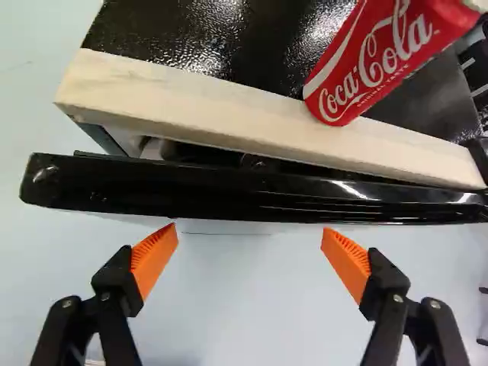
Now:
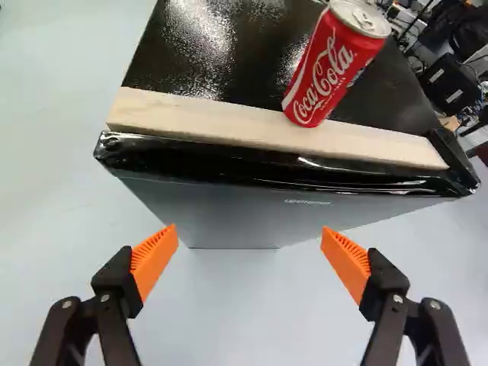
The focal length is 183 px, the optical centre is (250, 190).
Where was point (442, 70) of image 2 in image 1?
[473, 59]
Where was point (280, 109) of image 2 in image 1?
[300, 97]
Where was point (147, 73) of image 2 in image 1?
[120, 29]
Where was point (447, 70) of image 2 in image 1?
[477, 58]
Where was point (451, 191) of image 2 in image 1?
[482, 216]
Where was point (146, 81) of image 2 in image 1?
[117, 41]
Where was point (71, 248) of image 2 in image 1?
[58, 220]
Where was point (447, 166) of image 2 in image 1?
[485, 186]
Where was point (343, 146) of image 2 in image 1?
[372, 153]
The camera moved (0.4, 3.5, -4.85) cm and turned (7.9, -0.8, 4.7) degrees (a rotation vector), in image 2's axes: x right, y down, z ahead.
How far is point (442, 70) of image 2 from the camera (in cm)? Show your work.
In image 1: (473, 59)
Lens distortion: too large to triangulate
Estimated depth ≈ 103.1 cm
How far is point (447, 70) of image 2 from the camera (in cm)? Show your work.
In image 1: (477, 58)
Lens distortion: too large to triangulate
Estimated depth ≈ 101.2 cm
